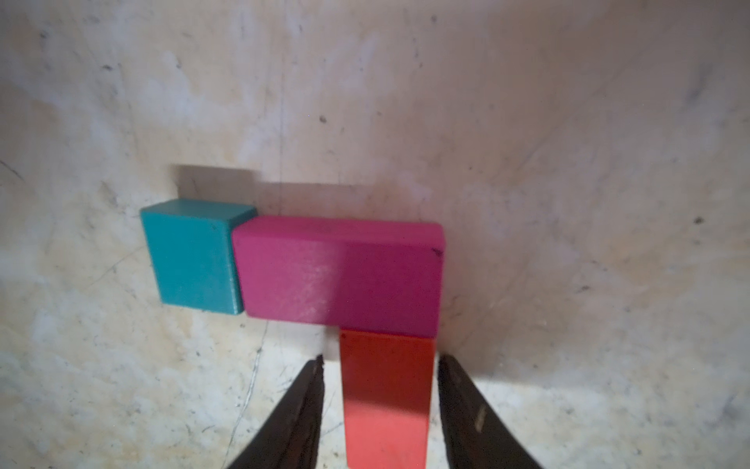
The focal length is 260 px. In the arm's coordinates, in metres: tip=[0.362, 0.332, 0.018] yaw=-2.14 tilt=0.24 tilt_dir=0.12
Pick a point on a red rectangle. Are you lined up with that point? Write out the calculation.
Red rectangle: at (384, 398)
Spot straight below the gripper: (377, 382)
Error right in the image ≈ 0.004 m
Error up in the image ≈ 0.001 m
Image right, in the arm's axes = (cos(yaw), sin(yaw)) = (cos(-2.14), sin(-2.14)) = (-0.539, -0.842)
Image up, in the arm's axes = (-sin(yaw), cos(yaw)) = (0.842, -0.539)
Move = error right · image right + error up · image up = 0.004 · (-0.539, -0.842) + 0.001 · (0.842, -0.539) = (-0.001, -0.004) m
Target = tip + move = (0.362, 0.332) + (-0.001, -0.004) = (0.361, 0.328) m
Length of the move = √((-0.001)² + (-0.004)²) = 0.004 m
Lined up (within 0.02 m)? 0.004 < 0.02, so yes
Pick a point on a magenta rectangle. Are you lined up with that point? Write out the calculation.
Magenta rectangle: at (341, 276)
Spot straight below the gripper: (377, 382)
Error right in the image ≈ -0.009 m
Error up in the image ≈ 0.042 m
Image right, in the arm's axes = (cos(yaw), sin(yaw)) = (cos(-2.14), sin(-2.14)) = (-0.539, -0.842)
Image up, in the arm's axes = (-sin(yaw), cos(yaw)) = (0.842, -0.539)
Move = error right · image right + error up · image up = -0.009 · (-0.539, -0.842) + 0.042 · (0.842, -0.539) = (0.040, -0.015) m
Target = tip + move = (0.362, 0.332) + (0.040, -0.015) = (0.402, 0.317) m
Length of the move = √(0.040² + (-0.015)²) = 0.043 m
Lined up (within 0.02 m)? 0.043 ≥ 0.02, so no
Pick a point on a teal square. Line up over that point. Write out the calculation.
Teal square: at (195, 257)
Spot straight below the gripper: (377, 382)
Error right in the image ≈ -0.056 m
Error up in the image ≈ 0.045 m
Image right, in the arm's axes = (cos(yaw), sin(yaw)) = (cos(-2.14), sin(-2.14)) = (-0.539, -0.842)
Image up, in the arm's axes = (-sin(yaw), cos(yaw)) = (0.842, -0.539)
Move = error right · image right + error up · image up = -0.056 · (-0.539, -0.842) + 0.045 · (0.842, -0.539) = (0.068, 0.023) m
Target = tip + move = (0.362, 0.332) + (0.068, 0.023) = (0.430, 0.355) m
Length of the move = √(0.068² + 0.023²) = 0.072 m
Lined up to begin with (within 0.02 m)? 0.072 ≥ 0.02, so no
